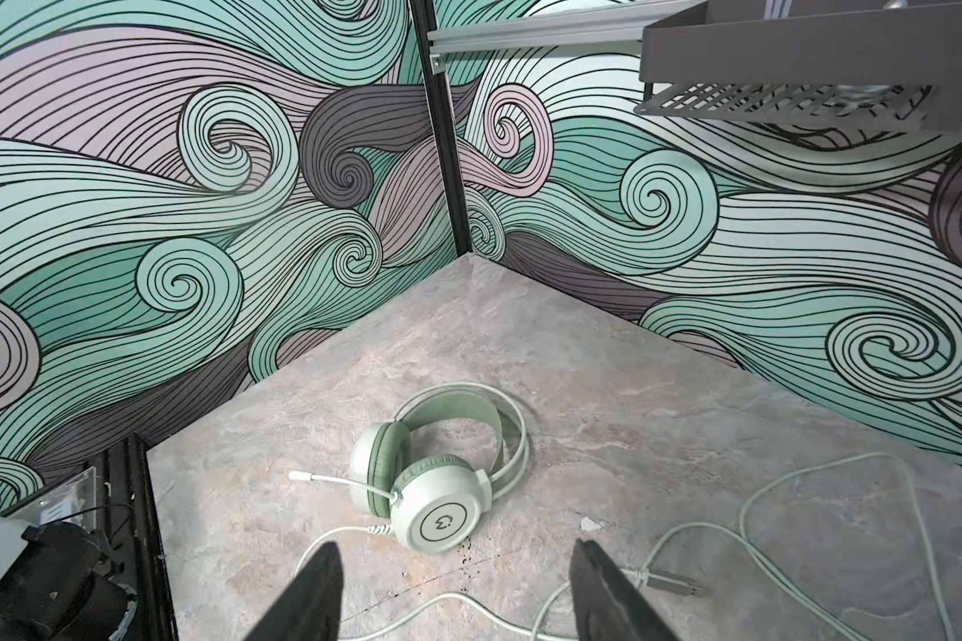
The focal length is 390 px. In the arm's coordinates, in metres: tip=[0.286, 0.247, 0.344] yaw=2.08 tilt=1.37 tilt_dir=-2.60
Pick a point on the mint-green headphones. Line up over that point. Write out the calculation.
Mint-green headphones: pixel (426, 478)
Where the gripper would land: below the image
Gap right in the image ~ -0.061 m
Gap up in the image ~ 0.183 m
Image right, in the arm's axes = (cos(yaw), sin(yaw)) = (cos(2.08), sin(2.08)) = (-0.487, 0.873)
Image up, in the arm's axes = (-sin(yaw), cos(yaw)) = (-0.873, -0.487)
Move = gap right * image right + gap up * image up = -0.061 * (-0.487, 0.873) + 0.183 * (-0.873, -0.487) = (-0.130, -0.142) m
Target = tip + move = (0.286, 0.247) + (-0.130, -0.142) = (0.156, 0.105) m
Length of the move = sqrt((-0.130)**2 + (-0.142)**2) = 0.193 m
Lined up before moving (within 0.02 m)? 0.193 >= 0.02, so no
